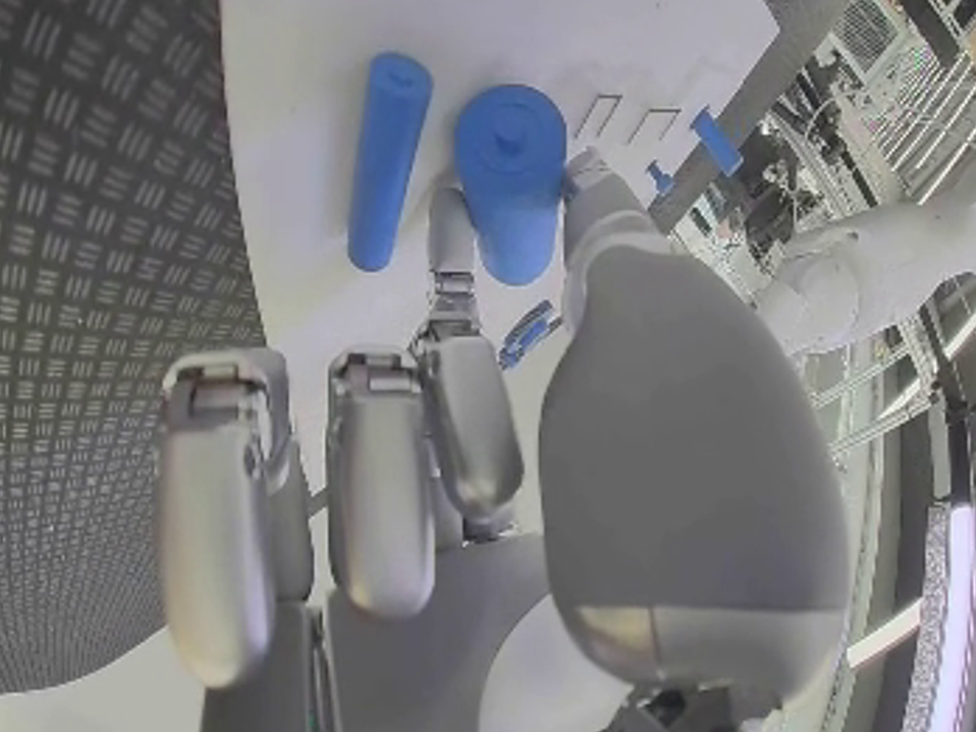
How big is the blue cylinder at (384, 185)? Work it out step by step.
Real size ≈ 4.9 cm
Endpoints: (371, 271), (404, 58)
Apparent size = √((404 - 371)² + (271 - 58)²) = 216 px
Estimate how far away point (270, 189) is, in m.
0.083
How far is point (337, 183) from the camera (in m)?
0.097
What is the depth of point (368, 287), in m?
0.146
